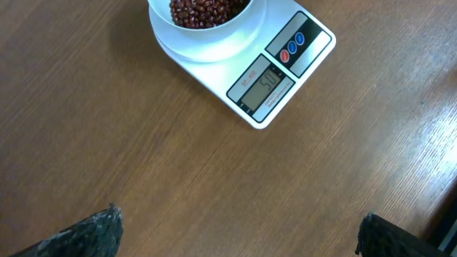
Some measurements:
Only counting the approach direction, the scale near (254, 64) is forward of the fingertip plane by 24.6 cm.
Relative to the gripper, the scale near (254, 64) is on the right.
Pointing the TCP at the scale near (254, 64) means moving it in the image up.
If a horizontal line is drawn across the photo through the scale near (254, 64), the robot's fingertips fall below it.
